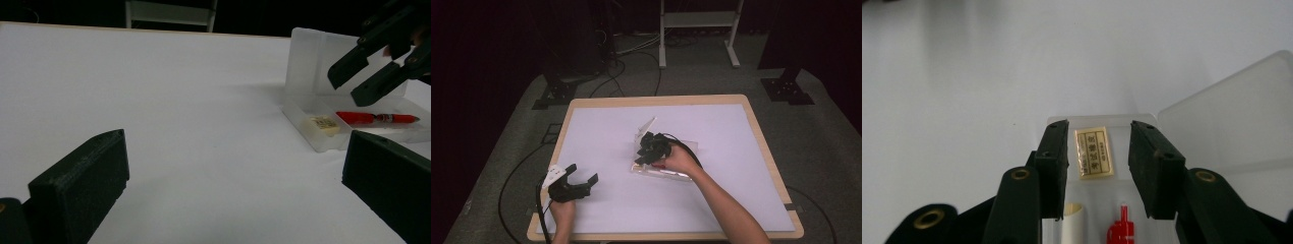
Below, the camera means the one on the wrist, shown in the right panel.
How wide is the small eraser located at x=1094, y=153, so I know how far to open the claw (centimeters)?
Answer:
1.9 cm
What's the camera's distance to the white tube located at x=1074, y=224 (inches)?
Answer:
5.1 in
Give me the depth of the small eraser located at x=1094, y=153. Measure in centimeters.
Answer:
14.1 cm
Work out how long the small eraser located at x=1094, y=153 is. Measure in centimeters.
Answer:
3.1 cm
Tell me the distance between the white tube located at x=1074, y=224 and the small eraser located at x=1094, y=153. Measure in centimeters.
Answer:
4.4 cm
